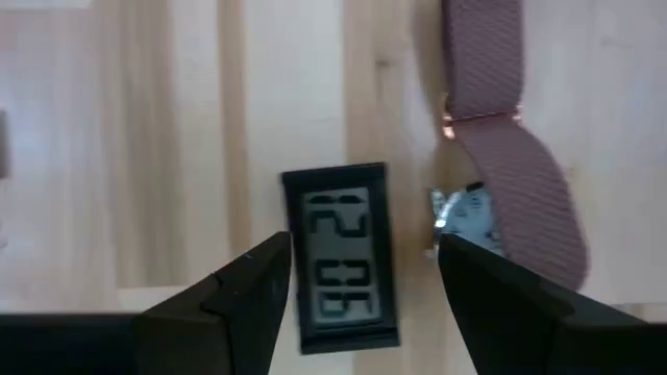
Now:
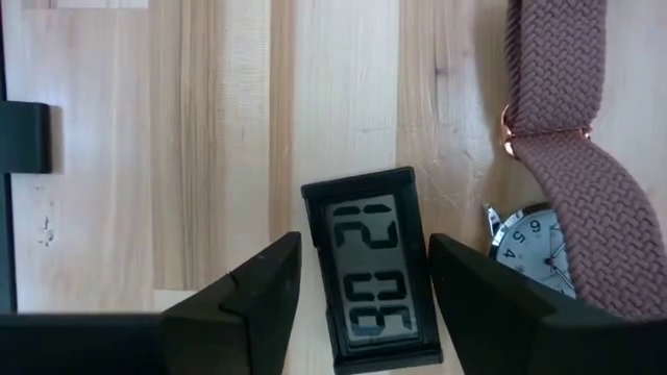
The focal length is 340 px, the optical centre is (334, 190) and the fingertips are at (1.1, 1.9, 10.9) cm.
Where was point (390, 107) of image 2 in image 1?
[337, 99]
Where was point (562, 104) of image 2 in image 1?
[492, 90]
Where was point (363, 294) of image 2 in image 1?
[331, 279]
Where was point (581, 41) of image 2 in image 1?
[503, 33]
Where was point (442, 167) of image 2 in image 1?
[389, 151]
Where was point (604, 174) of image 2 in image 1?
[530, 153]
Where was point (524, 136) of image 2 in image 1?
[462, 121]
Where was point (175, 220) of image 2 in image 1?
[134, 218]
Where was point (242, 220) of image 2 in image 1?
[202, 212]
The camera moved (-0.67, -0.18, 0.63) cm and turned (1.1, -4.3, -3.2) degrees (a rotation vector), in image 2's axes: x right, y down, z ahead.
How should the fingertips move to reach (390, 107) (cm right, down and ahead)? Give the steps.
In image 1: (337, 99)
Lens distortion: small
Corrected for the turn = (337, 99) rotated by (-1.1, 4.3, 3.2) degrees = (367, 107)
Shift in x = 367 - 390 = -23 px
Pixels from centre = 367 - 334 = 33 px
Depth = (focal length * move right - pixels from centre * move ahead) / shift = (340 * (-0.67) - 33 * 0.63) / (-23) = (-227.8 - 20.79) / (-23) = -248.59 / (-23) = 10.8 cm
Right of the camera = (x - centre x) * depth / focal length = (390 - 334) * 10.8 / 340 = 1.8 cm
Down from the camera = (y - centre y) * depth / focal length = (107 - 190) * 10.8 / 340 = -2.6 cm
Offset = (right, down, depth) - fingertips = (1.8, -2.6, 10.8) - (1.1, 1.9, 10.9) = (0.7, -4.5, -0.1) cm
Is that point where the fingertips would close? no
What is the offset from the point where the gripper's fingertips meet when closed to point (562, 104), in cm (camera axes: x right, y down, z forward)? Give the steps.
In image 1: (492, 90)
Lens distortion: small
Corrected for the turn = (492, 90) rotated by (-1.1, 4.3, 3.2) degrees = (529, 103)
Shift in x = 529 - 562 = -33 px
Pixels from centre = 529 - 334 = 195 px
Depth = (focal length * move right - pixels from centre * move ahead) / shift = (340 * (-0.67) - 195 * 0.63) / (-33) = (-227.8 - 122.85) / (-33) = -350.65 / (-33) = 10.6 cm
Right of the camera = (x - centre x) * depth / focal length = (562 - 334) * 10.6 / 340 = 7.1 cm
Down from the camera = (y - centre y) * depth / focal length = (104 - 190) * 10.6 / 340 = -2.7 cm
Offset = (right, down, depth) - fingertips = (7.1, -2.7, 10.6) - (1.1, 1.9, 10.9) = (6.0, -4.6, -0.3) cm
Is that point where the fingertips would close? no
